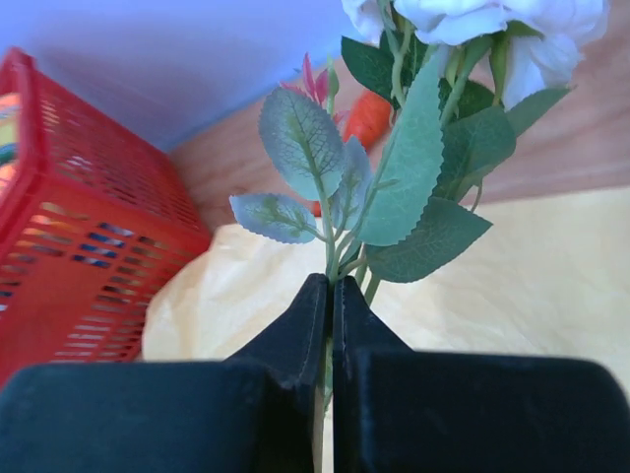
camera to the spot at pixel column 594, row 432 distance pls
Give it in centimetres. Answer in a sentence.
From the viewpoint of this photo, the spot at pixel column 594, row 432 is 3.0 centimetres away.
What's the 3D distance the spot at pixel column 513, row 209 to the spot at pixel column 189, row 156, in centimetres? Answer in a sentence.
The vector from the spot at pixel column 513, row 209 to the spot at pixel column 189, row 156 has a length of 50.4 centimetres.
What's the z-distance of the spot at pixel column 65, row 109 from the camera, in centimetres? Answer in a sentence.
The distance from the camera to the spot at pixel column 65, row 109 is 51.3 centimetres.
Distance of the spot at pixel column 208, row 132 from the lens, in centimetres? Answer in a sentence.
Along the camera's viewing axis, the spot at pixel column 208, row 132 is 65.6 centimetres out.
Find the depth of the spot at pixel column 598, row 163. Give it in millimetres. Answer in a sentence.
In camera coordinates, the spot at pixel column 598, row 163 has a depth of 294 millimetres.
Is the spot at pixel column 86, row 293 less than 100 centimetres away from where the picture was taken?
Yep
